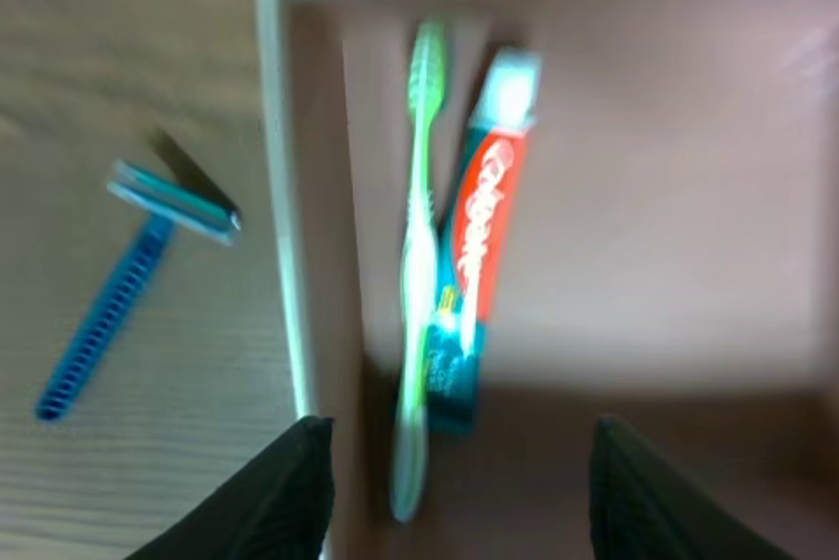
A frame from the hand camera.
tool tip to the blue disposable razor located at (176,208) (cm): 15.8
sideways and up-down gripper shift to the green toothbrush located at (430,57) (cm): left 0.5 and up 4.3
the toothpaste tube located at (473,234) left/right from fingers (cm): right 0.9
